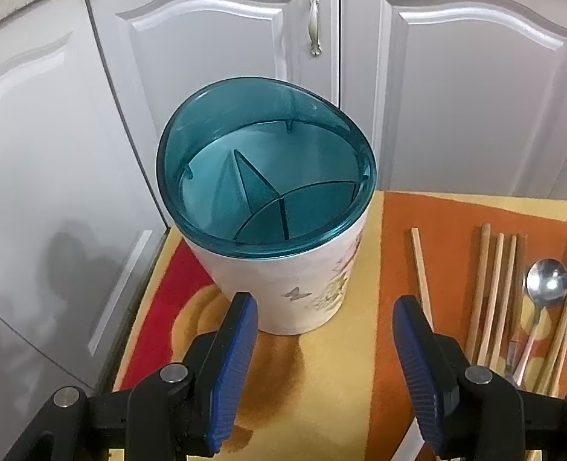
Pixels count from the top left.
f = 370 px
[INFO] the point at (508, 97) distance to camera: 19.7 inches.
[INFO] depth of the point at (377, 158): 26.3 inches.
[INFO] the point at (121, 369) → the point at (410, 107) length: 21.9 inches.
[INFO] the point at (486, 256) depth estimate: 11.1 inches.
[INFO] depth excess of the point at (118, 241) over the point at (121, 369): 20.6 inches.
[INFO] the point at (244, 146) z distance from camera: 9.9 inches.
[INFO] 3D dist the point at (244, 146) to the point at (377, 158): 18.4 inches.
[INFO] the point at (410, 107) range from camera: 22.5 inches.
